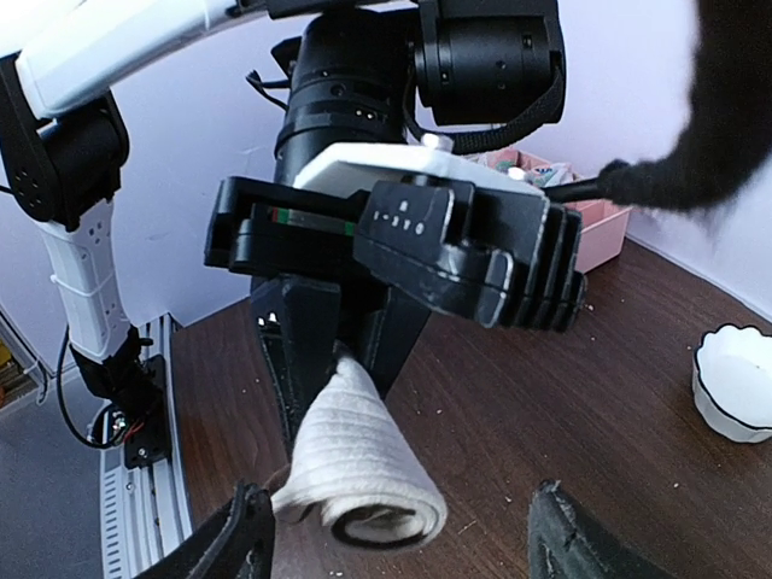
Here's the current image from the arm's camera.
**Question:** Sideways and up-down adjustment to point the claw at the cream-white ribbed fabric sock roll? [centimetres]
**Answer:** 1.0 centimetres left / 0.8 centimetres up.

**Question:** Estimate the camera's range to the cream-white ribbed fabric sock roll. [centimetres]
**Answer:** 9.4 centimetres.

